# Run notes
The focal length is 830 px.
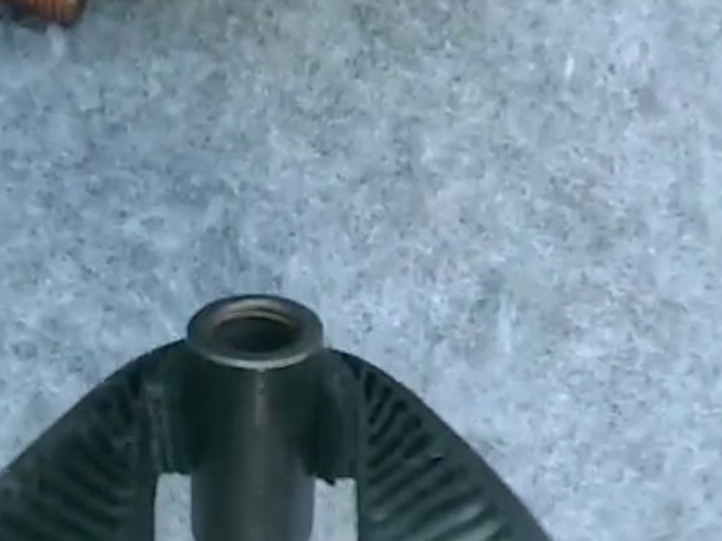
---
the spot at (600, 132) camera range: 0.158m
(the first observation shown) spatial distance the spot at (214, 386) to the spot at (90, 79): 0.071m
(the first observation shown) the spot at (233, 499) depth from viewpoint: 0.119m
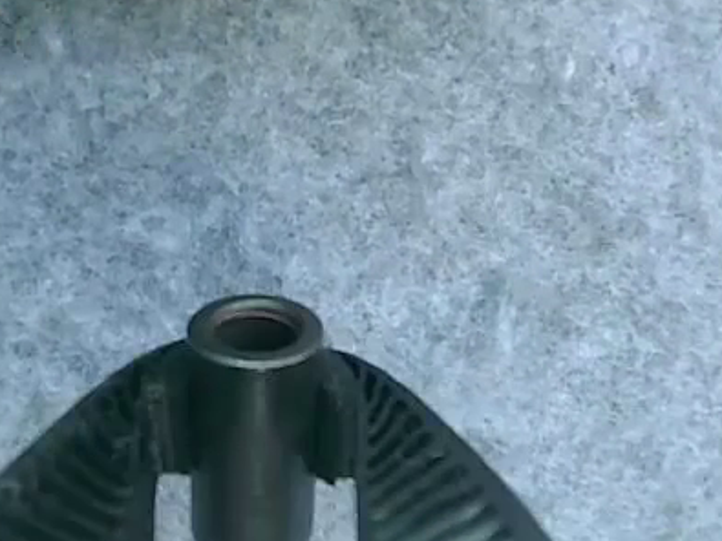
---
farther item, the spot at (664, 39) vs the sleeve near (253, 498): The spot at (664, 39)
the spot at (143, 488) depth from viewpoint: 0.098m
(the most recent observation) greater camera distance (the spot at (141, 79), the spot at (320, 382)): The spot at (141, 79)
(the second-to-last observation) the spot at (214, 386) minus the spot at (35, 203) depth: -0.039m
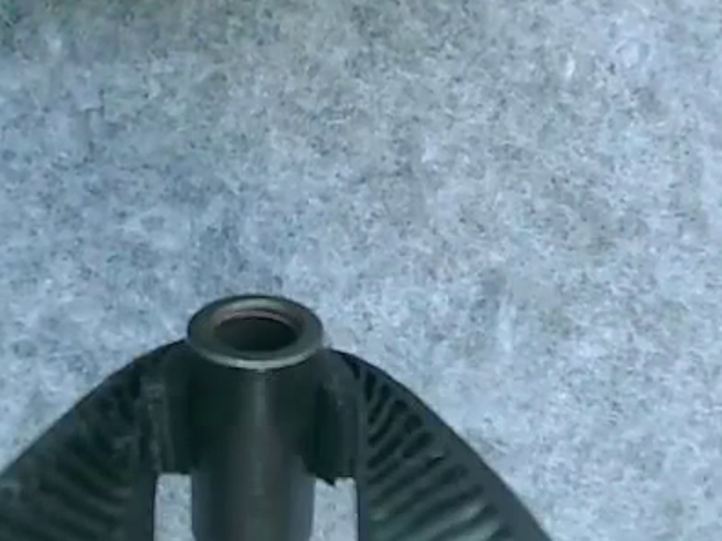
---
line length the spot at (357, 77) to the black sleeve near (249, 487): 0.077m
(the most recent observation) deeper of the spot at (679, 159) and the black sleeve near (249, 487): The spot at (679, 159)
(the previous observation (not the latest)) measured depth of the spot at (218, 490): 0.118m
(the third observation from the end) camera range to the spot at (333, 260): 0.155m
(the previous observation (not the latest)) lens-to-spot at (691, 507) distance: 0.164m
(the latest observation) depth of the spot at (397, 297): 0.157m
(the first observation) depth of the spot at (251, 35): 0.152m
